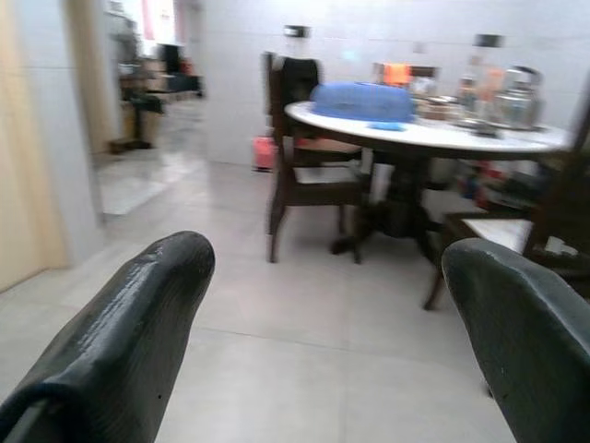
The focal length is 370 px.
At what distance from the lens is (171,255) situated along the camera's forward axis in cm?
8.3

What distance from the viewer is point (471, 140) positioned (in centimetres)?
122.5

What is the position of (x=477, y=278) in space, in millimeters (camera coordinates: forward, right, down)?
(88, 43, 14)

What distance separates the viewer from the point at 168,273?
0.076m

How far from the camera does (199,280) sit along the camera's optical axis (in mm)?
94

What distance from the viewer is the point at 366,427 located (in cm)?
96.0

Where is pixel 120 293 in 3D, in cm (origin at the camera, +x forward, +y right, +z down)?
(6.7, -3.2, 1.4)

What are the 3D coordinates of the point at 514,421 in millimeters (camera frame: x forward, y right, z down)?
(80, 47, 43)

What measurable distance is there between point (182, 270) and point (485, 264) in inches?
2.69

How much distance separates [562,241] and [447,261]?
1.057 meters

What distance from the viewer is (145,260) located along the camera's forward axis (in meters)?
0.079

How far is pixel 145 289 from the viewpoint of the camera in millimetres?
69

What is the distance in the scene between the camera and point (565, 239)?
0.949 meters

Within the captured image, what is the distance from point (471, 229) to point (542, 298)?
1.219 metres

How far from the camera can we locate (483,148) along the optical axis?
115.1cm
